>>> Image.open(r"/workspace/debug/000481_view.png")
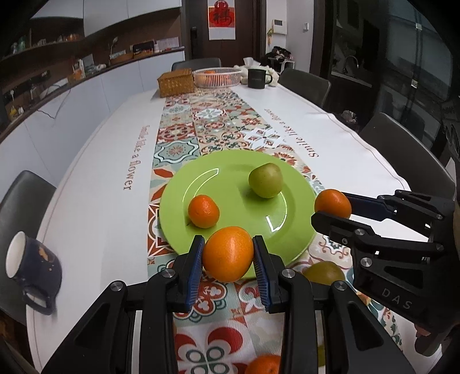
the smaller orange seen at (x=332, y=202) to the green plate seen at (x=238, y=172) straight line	18.5 centimeters.
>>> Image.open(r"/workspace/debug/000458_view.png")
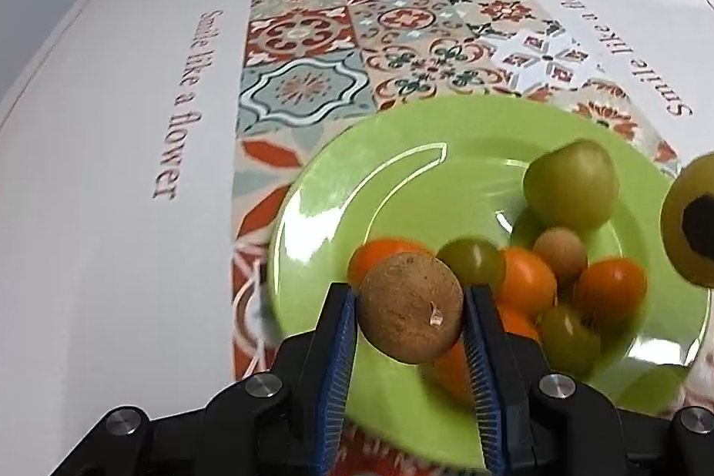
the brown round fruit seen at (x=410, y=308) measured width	2.6 centimeters.
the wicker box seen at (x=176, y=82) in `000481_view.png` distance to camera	63.4 centimeters.
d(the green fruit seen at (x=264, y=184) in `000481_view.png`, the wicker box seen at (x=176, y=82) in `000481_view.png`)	68.6 centimeters.
